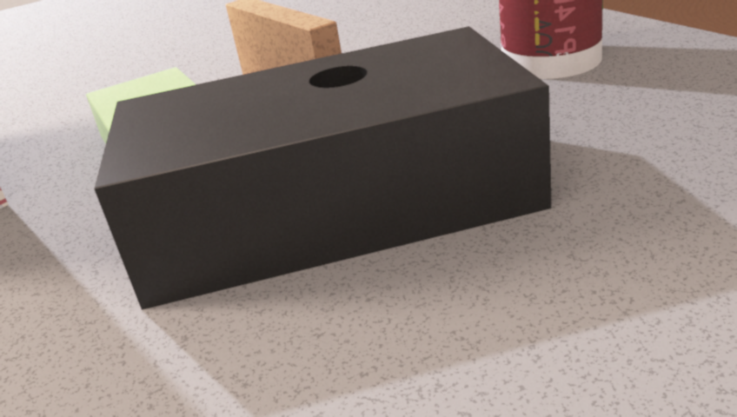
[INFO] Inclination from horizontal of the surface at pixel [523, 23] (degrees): 90 deg
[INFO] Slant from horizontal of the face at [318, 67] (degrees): 1 deg
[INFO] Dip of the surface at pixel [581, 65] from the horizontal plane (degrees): 90 deg
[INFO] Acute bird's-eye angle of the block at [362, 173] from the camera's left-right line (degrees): 12 deg
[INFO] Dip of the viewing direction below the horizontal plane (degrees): 30 deg
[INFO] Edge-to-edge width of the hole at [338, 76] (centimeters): 2.9 centimeters
